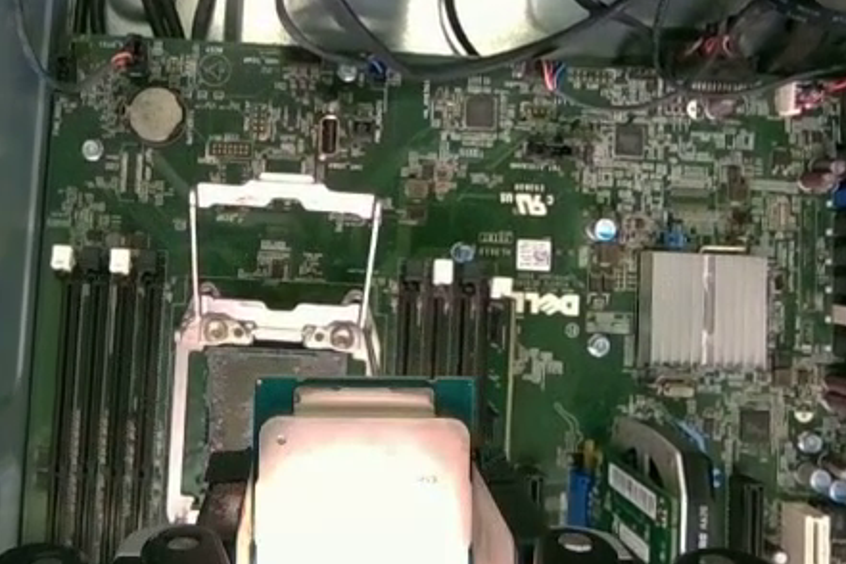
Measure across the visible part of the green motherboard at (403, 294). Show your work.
True span ≈ 29.9 cm
Edge pixels: (36, 302), (826, 286)
Span in pixels = √((826 - 36)² + (302 - 286)²) = 790 px
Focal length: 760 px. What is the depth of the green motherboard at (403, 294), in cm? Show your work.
Depth = focal length × true span / span in pixels = 760 × 29.9 / 790 = 28.8 cm
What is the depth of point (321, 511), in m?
0.148
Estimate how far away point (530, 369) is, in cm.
28.5
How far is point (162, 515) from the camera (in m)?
0.277
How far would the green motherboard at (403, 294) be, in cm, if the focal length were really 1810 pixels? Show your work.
Depth = focal length × true span / span in pixels = 1810 × 29.9 / 790 = 68.5 cm
